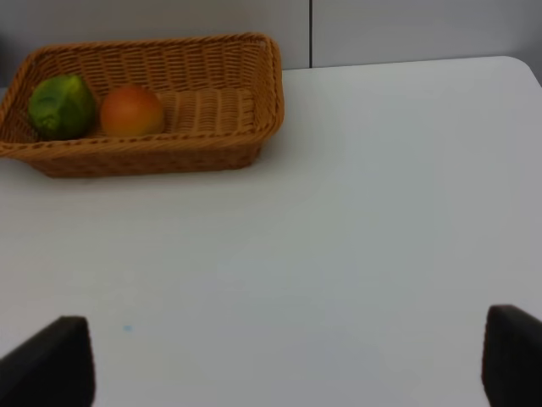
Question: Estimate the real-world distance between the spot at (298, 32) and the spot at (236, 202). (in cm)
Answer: About 24.6cm.

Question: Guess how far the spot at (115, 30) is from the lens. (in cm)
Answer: Somewhere near 61.7cm.

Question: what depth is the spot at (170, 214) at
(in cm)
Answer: 50.7cm from the camera.

